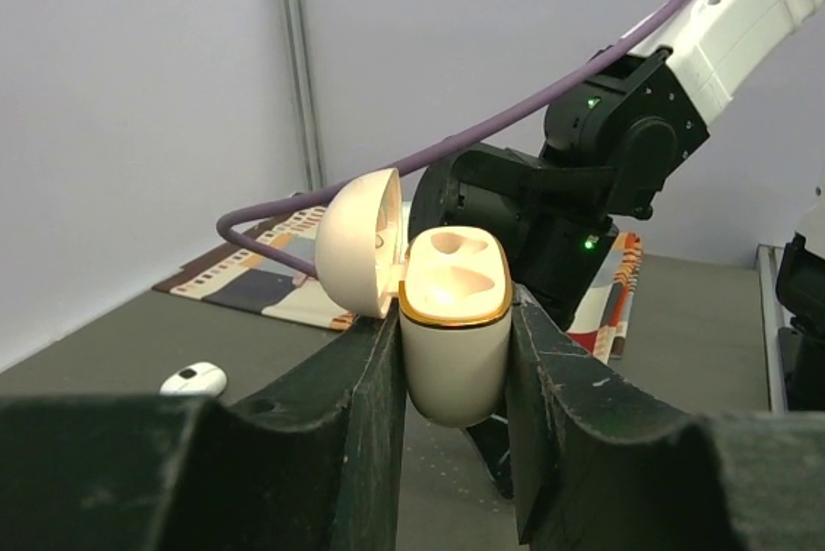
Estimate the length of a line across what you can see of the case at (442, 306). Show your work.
Real span ≈ 4.9 cm
Endpoints: (347, 186), (502, 382)
Span in pixels = √((502 − 347)² + (382 − 186)²) = 250 px
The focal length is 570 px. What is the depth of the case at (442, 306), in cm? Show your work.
Distance = focal length × real span / span in pixels = 570 × 4.9 / 250 = 11.2 cm
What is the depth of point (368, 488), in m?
0.080
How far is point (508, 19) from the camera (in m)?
0.789
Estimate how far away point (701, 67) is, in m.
0.308
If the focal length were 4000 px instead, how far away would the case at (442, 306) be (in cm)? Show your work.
Distance = focal length × real span / span in pixels = 4000 × 4.9 / 250 = 78.4 cm
